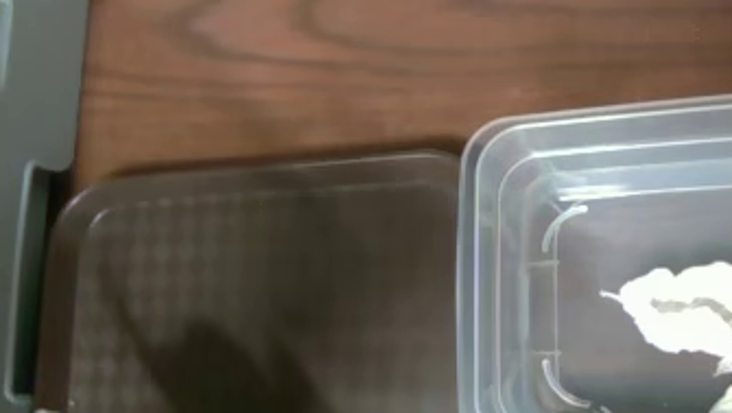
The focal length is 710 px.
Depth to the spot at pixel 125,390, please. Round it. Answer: 0.44 m
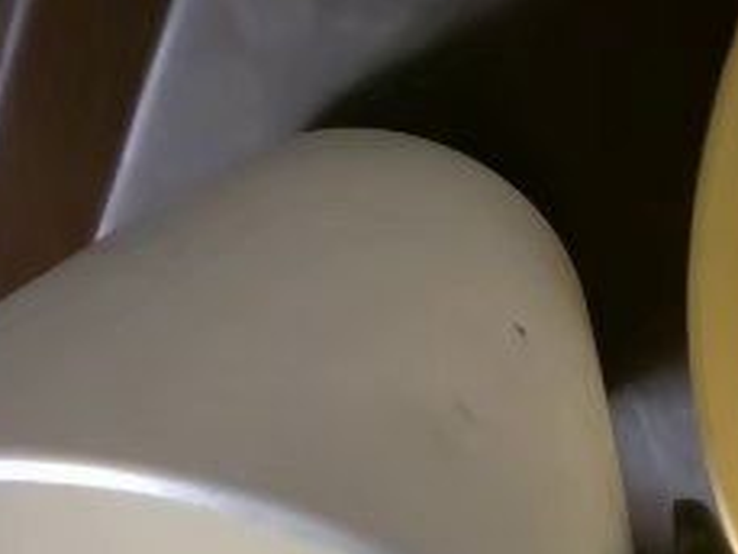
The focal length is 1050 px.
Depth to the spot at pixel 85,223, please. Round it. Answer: 0.17 m
